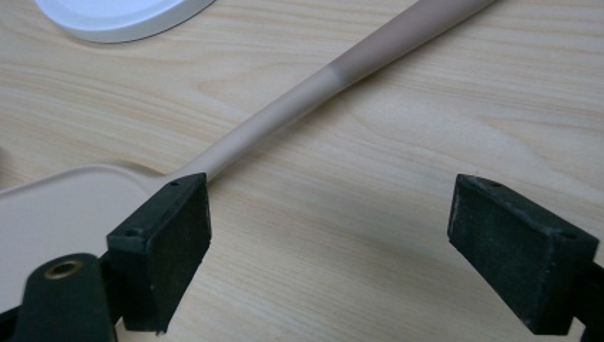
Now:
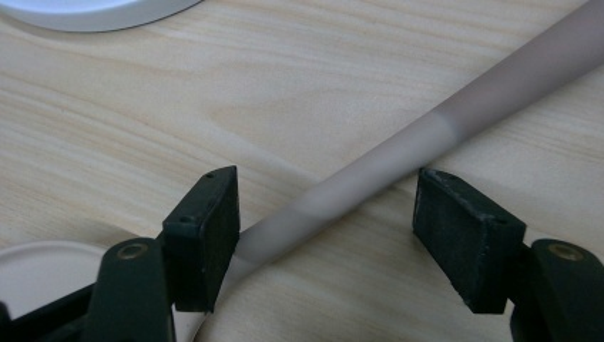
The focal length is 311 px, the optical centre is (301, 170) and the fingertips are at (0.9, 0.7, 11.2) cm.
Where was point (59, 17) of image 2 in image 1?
[104, 33]
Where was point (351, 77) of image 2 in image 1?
[288, 55]
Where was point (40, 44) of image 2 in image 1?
[92, 52]
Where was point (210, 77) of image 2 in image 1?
[198, 63]
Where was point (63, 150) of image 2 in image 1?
[105, 117]
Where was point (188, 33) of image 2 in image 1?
[185, 36]
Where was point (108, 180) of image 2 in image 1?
[131, 133]
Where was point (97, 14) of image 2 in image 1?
[128, 29]
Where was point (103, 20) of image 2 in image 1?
[132, 32]
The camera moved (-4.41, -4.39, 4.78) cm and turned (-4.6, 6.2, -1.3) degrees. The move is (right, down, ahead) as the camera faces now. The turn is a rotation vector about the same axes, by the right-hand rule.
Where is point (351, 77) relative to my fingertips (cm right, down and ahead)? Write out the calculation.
Same point in image 1: (288, 55)
Lens distortion: small
Without the rotation = (288, 55) rotated by (4.6, -6.2, 1.3) degrees = (256, 24)
Shift in x = 256 - 351 = -95 px
Pixels from centre = 256 - 301 = -45 px
Depth = (focal length * move right - pixels from centre * move ahead) / shift = (311 * (-4.41) - (-45) * 4.78) / (-95) = (-1371.51 - (-215.1)) / (-95) = -1156.41 / (-95) = 12.2 cm
Right of the camera = (x - centre x) * depth / focal length = (351 - 301) * 12.2 / 311 = 2.0 cm
Down from the camera = (y - centre y) * depth / focal length = (77 - 170) * 12.2 / 311 = -3.6 cm
Offset = (right, down, depth) - fingertips = (2.0, -3.6, 12.2) - (0.9, 0.7, 11.2) = (1.1, -4.3, 1.0) cm
Between the fingers? no
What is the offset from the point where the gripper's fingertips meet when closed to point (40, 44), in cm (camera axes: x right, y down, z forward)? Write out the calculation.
Same point in image 1: (92, 52)
Lens distortion: small
Without the rotation = (92, 52) rotated by (4.6, -6.2, 1.3) degrees = (33, 5)
Shift in y = 5 - 44 = -39 px
Pixels from centre = 5 - 170 = -165 px
Depth = (focal length * move down - pixels from centre * move ahead) / shift = (311 * (-4.39) - (-165) * 4.78) / (-39) = (-1365.29 - (-788.7)) / (-39) = -576.59 / (-39) = 14.8 cm
Right of the camera = (x - centre x) * depth / focal length = (40 - 301) * 14.8 / 311 = -12.4 cm
Down from the camera = (y - centre y) * depth / focal length = (44 - 170) * 14.8 / 311 = -6.0 cm
Offset = (right, down, depth) - fingertips = (-12.4, -6.0, 14.8) - (0.9, 0.7, 11.2) = (-13.3, -6.7, 3.6) cm
Between the fingers? no
